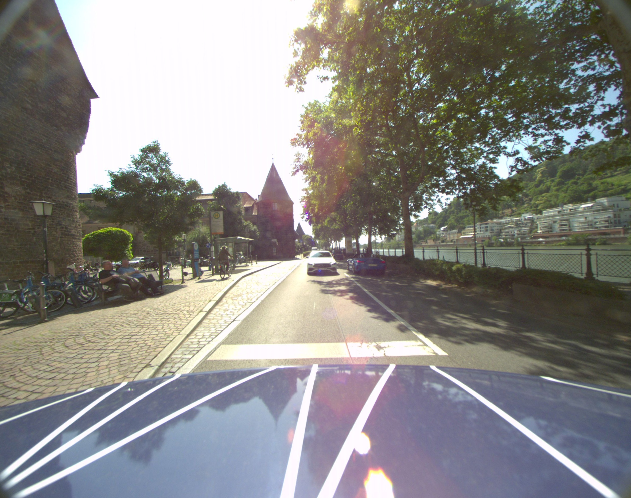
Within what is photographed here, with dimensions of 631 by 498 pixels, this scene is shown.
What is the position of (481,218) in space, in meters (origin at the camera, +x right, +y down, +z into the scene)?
(10.84, -2.01, 14.95)

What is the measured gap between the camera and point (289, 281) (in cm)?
1191

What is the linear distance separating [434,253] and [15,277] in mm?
26433

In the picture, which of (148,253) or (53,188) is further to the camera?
(148,253)

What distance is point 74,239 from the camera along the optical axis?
15.5m

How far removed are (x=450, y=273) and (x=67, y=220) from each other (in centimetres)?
2268

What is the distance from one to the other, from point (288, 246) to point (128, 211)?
122 feet

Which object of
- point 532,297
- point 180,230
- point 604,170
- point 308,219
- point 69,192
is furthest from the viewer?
point 308,219

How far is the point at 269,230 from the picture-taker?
46.1 m

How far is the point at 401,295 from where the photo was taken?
8119mm

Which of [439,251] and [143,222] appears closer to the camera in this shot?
[143,222]

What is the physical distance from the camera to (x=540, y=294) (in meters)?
5.60

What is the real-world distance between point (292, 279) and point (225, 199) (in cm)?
2737

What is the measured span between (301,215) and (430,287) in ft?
130

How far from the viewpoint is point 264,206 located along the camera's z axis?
45.6 m

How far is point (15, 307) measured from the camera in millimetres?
5952

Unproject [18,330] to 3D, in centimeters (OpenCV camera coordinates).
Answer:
(-661, 181, 507)

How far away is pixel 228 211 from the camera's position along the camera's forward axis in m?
36.8

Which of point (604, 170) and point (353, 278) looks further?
point (353, 278)

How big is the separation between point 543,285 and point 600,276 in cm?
465

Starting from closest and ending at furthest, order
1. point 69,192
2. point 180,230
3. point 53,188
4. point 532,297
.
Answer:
1. point 532,297
2. point 180,230
3. point 53,188
4. point 69,192

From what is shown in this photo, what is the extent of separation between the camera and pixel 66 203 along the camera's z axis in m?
15.1

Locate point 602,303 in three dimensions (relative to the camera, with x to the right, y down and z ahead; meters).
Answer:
(5.53, 1.05, 4.40)
